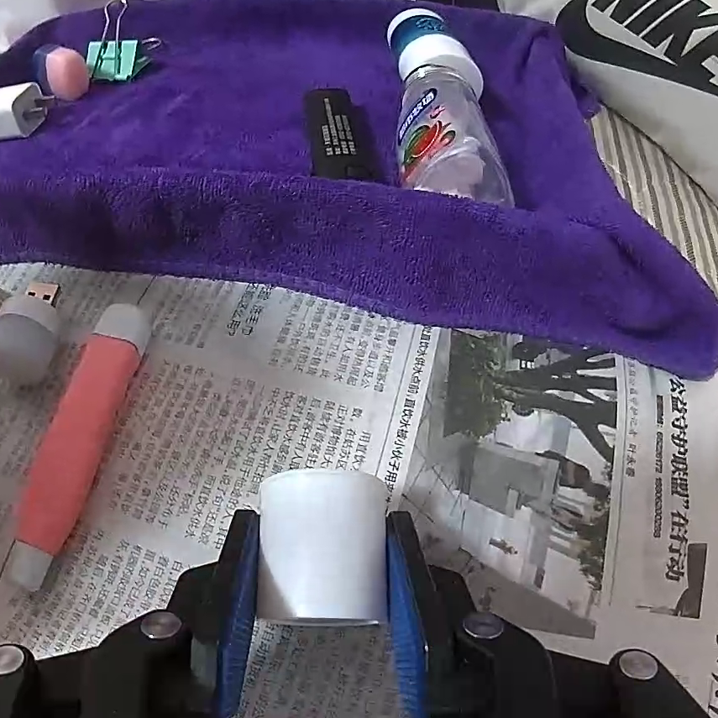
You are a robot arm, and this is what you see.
### Say how far the white cap-like cylinder at (322, 521) is from the newspaper at (607, 501). In cm, please. Roughly is fine. Tell me briefly.
Straight line: 8 centimeters.

### Check whether the width of the white cap-like cylinder at (322, 521) is under 4 centimeters. Write 1 for yes and 0 for no.
1

### Which of the white cap-like cylinder at (322, 521) and the newspaper at (607, 501) is at the front, depth-wise? Tell me briefly.
The white cap-like cylinder, it seems.

### Quick one: depth of the pink marker at (61, 475), in cm? Roughly is fine. Tell me briefly.
Depth: 12 centimeters.

